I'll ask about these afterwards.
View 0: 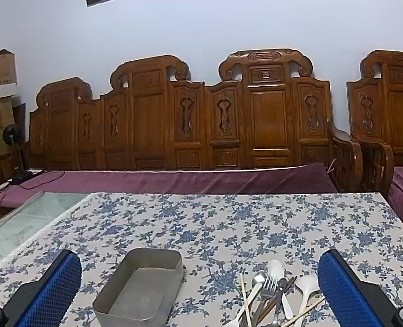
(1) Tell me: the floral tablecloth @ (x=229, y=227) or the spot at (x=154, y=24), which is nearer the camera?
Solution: floral tablecloth @ (x=229, y=227)
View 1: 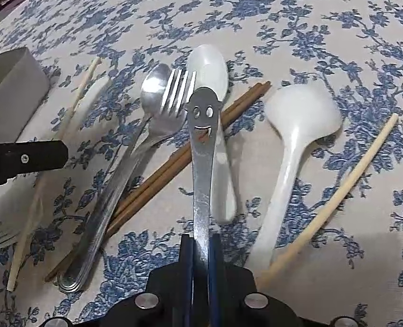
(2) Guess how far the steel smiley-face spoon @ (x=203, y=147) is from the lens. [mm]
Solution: 147
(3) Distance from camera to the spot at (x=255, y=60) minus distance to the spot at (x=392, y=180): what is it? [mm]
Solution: 87
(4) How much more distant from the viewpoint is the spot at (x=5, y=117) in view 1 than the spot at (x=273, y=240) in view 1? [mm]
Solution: 84
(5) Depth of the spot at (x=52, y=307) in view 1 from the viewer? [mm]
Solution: 148
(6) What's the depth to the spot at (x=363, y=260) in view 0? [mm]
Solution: 544
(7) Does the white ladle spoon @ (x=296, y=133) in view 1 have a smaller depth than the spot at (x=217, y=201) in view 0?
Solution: Yes
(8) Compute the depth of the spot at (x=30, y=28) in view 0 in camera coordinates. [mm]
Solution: 1847
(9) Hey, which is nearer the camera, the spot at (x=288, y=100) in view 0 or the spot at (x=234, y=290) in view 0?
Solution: spot at (x=234, y=290) in view 0
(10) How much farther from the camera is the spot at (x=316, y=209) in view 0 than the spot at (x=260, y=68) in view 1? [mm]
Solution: 575
